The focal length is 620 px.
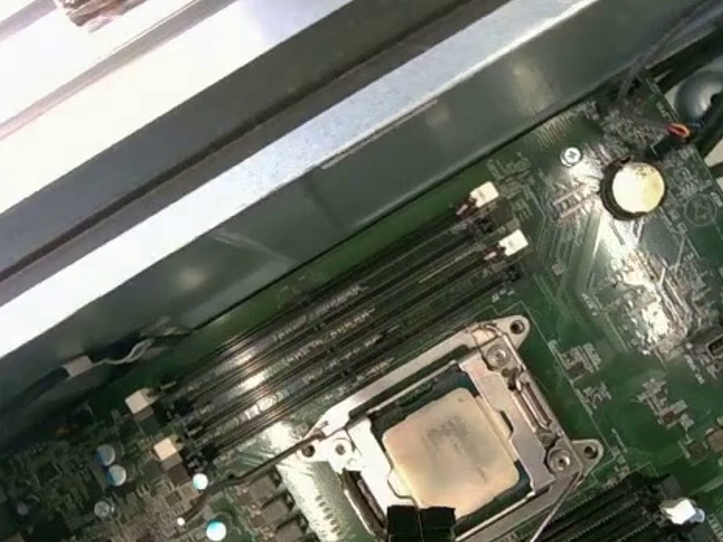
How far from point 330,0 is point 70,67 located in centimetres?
11.7

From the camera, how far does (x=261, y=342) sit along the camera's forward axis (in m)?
0.240

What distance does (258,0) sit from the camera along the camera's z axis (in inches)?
10.83

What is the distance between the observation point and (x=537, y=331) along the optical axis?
23.6 cm

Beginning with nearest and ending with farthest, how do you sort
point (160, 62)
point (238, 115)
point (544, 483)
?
point (238, 115) < point (544, 483) < point (160, 62)

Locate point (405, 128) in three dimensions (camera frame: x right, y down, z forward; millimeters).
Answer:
(10, -34, 147)

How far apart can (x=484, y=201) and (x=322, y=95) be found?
13.8 centimetres

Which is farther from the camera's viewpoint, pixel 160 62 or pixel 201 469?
pixel 160 62

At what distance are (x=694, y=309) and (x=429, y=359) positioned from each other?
10.4 cm

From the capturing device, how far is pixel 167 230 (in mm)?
94

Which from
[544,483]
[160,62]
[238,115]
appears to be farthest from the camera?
[160,62]

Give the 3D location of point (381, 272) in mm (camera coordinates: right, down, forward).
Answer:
(8, 1, 239)

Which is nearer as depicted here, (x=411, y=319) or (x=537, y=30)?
(x=537, y=30)

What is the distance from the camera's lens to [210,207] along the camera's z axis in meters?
0.094

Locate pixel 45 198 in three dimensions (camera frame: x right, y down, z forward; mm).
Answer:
(-47, -11, 94)

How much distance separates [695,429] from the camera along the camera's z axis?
0.755 feet

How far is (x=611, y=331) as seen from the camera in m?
0.234

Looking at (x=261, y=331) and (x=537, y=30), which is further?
(x=261, y=331)

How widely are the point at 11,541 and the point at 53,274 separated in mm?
175

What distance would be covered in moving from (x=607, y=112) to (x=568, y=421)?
121mm

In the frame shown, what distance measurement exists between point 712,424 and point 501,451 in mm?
84

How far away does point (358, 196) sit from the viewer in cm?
18.9

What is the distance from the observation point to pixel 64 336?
0.536 ft
